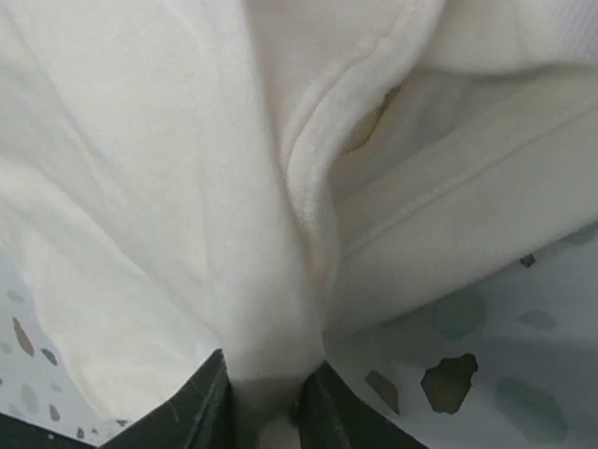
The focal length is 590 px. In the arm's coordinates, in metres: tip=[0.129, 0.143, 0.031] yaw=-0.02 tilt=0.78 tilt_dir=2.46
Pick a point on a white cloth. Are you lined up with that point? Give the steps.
White cloth: pixel (137, 98)
Going straight down, the gripper lands at: (322, 324)
Gap right in the image ≈ -0.021 m
Gap up in the image ≈ 0.064 m
Image right, in the arm's axes = (cos(yaw), sin(yaw)) = (cos(-0.02), sin(-0.02)) = (1.000, -0.020)
Image up, in the arm's axes = (-sin(yaw), cos(yaw)) = (0.020, 1.000)
Move = gap right · image right + gap up · image up = -0.021 · (1.000, -0.020) + 0.064 · (0.020, 1.000) = (-0.020, 0.064) m
New position = tip + move = (0.129, 0.143) + (-0.020, 0.064) = (0.109, 0.207) m
Length of the move = √((-0.020)² + 0.064²) = 0.067 m
Lined up (within 0.02 m)? 0.067 ≥ 0.02, so no
